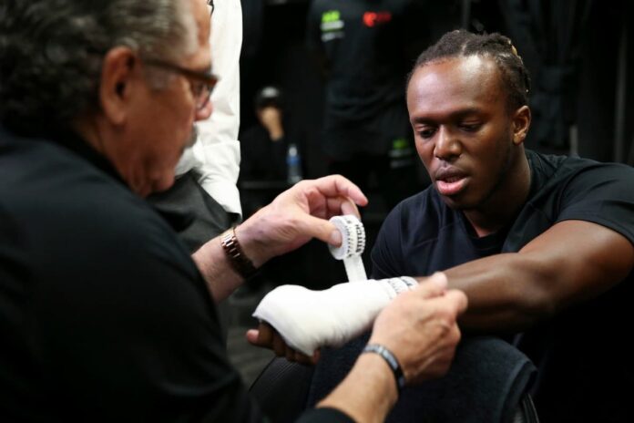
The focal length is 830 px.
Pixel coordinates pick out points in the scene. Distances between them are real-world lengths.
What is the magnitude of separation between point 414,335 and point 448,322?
6 cm

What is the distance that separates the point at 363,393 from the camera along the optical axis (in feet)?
3.36

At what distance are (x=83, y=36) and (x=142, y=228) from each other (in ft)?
0.76

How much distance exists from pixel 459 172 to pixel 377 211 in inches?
119

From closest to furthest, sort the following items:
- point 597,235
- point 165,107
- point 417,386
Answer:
point 165,107 → point 417,386 → point 597,235

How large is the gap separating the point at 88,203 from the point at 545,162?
47.6 inches

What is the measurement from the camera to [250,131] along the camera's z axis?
5434mm

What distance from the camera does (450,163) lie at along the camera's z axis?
175 cm

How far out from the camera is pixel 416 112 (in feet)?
5.87

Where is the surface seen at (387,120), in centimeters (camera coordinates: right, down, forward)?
(33, -42, 384)

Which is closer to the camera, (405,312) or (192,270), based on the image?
(192,270)

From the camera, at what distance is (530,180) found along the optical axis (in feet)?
5.83

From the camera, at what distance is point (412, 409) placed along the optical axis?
4.05 ft

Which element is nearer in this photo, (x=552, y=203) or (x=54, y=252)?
(x=54, y=252)

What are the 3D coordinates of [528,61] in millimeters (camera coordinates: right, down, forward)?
(1161, -821, 4539)

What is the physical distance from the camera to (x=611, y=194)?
1580mm

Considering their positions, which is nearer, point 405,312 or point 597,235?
point 405,312

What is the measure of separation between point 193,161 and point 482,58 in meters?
0.66

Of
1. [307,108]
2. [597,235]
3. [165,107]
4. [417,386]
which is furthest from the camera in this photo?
[307,108]

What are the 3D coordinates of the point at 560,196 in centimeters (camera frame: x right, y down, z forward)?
(50, -3, 169)

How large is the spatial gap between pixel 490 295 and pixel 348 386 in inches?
15.9

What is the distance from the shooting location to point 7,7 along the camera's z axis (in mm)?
970

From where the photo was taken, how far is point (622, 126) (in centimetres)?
475
